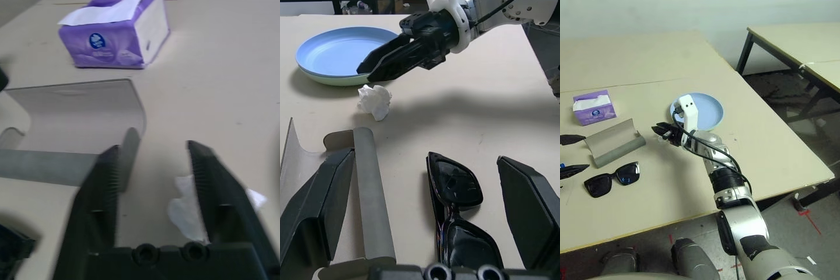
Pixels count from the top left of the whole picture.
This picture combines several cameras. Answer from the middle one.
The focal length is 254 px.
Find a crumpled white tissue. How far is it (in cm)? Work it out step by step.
Location: (375, 100)
Opposite edges: (358, 103), (390, 103)
Span in the image = 390 - 358 = 32 px
Physical span ≈ 4.4 cm
Depth = focal length · physical span / span in the image = 254 · 4.4 / 32 = 34.9 cm
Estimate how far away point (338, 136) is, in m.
0.291
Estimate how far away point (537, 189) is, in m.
0.091
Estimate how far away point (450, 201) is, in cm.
22.2
